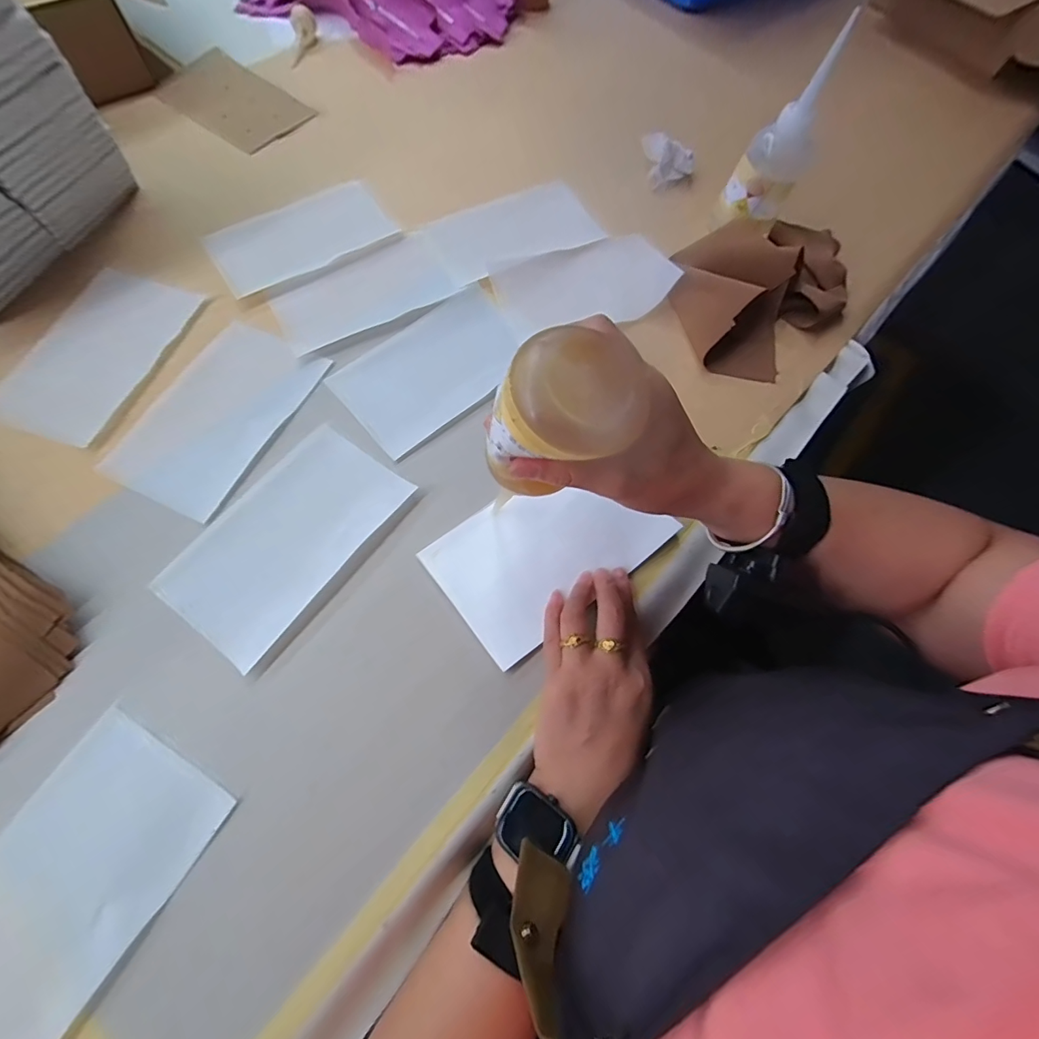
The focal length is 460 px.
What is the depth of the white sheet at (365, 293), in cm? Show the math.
Edges: (284, 336), (440, 261)
Real size ≈ 17.2 cm
Apparent size = √((440 - 284)² + (336 - 261)²) = 173 px
Distance from the camera = focal length · real size / apparent size = 460 · 17.2 / 173 = 45.7 cm
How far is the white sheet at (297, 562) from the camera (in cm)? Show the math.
Edges: (365, 453), (198, 634)
Real size ≈ 19.5 cm
Apparent size = √((365 - 198)² + (634 - 453)²) = 246 px
Distance from the camera = focal length · real size / apparent size = 460 · 19.5 / 246 = 36.5 cm
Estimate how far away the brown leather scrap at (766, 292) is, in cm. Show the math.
Edges: (667, 298), (847, 298)
Real size ≈ 17.9 cm
Apparent size = 847 - 667 = 180 px
Distance from the camera = focal length · real size / apparent size = 460 · 17.9 / 180 = 45.7 cm
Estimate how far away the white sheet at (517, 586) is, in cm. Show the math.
Edges: (497, 665), (676, 520)
Real size ≈ 18.2 cm
Apparent size = √((676 - 497)² + (665 - 520)²) = 230 px
Distance from the camera = focal length · real size / apparent size = 460 · 18.2 / 230 = 36.4 cm
